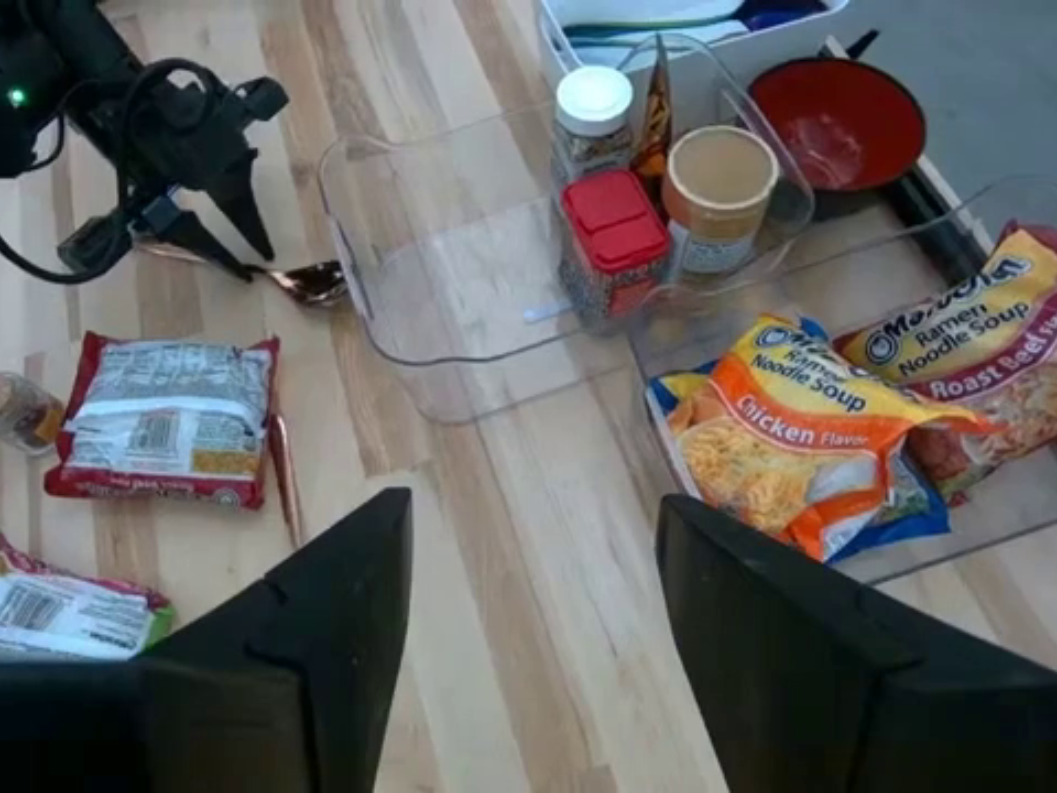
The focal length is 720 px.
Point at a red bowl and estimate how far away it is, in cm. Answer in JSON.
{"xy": [840, 111], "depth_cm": 48.4}
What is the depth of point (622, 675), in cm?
39.4
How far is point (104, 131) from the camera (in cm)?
43.8
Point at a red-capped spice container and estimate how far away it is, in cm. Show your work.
Position in the image: (615, 232)
Edges: (577, 181), (637, 302)
Span in pixels = sqrt((637 - 577)**2 + (302 - 181)**2) = 135 px
Actual span ~ 8.1 cm
Depth = focal length * actual span / span in pixels = 720 * 8.1 / 135 = 43.2 cm
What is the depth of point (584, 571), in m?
0.419
